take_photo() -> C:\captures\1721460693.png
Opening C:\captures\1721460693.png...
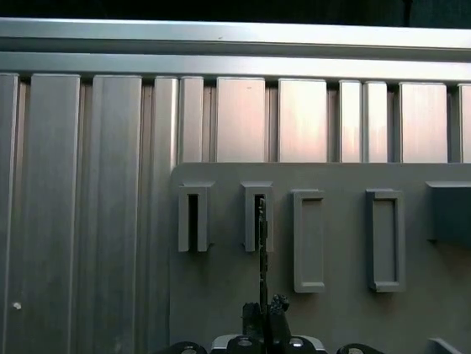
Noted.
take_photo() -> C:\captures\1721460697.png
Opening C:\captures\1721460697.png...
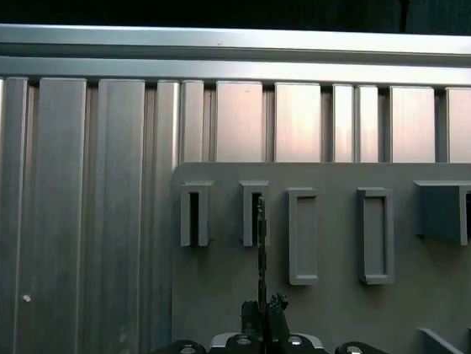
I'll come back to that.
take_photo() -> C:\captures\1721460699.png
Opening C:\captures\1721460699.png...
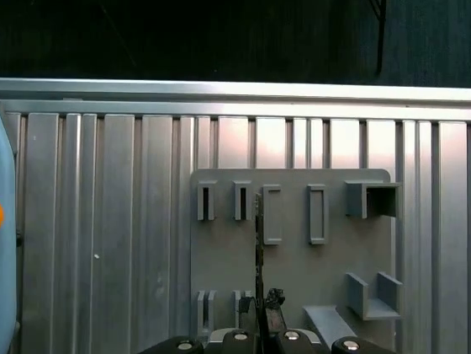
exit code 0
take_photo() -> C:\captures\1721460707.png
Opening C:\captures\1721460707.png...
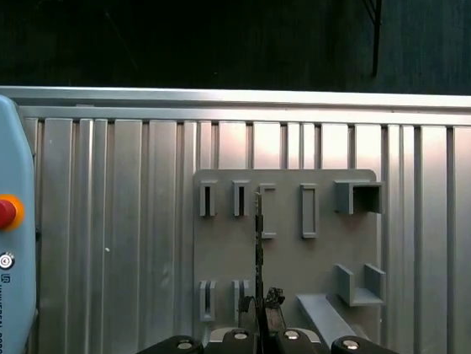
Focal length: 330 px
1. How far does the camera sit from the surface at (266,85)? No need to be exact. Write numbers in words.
one thousand one hundred ninety-eight millimetres
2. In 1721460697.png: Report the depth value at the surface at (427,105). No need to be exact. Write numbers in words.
two hundred twenty-seven millimetres
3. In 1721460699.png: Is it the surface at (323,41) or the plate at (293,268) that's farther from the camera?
the surface at (323,41)
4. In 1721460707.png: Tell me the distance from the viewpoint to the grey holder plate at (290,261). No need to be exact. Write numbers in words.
three hundred seventy-five millimetres
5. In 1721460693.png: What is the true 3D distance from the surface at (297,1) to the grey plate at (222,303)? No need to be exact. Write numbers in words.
one thousand seventy-seven millimetres
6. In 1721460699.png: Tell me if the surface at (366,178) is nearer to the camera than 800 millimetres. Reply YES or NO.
YES
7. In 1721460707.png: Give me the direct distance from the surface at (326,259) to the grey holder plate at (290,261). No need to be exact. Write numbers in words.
forty-two millimetres
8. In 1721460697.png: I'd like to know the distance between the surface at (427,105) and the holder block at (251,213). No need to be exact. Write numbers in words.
one hundred forty-four millimetres
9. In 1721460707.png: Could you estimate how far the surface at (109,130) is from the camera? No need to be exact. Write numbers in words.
three hundred eighty millimetres
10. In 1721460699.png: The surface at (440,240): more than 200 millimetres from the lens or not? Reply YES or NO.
YES
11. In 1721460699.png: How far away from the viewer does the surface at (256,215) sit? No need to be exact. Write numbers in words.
three hundred twenty-three millimetres
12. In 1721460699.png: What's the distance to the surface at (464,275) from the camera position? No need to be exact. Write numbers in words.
three hundred fifty-three millimetres
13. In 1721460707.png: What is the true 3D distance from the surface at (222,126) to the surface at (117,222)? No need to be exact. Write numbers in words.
one hundred sixty millimetres
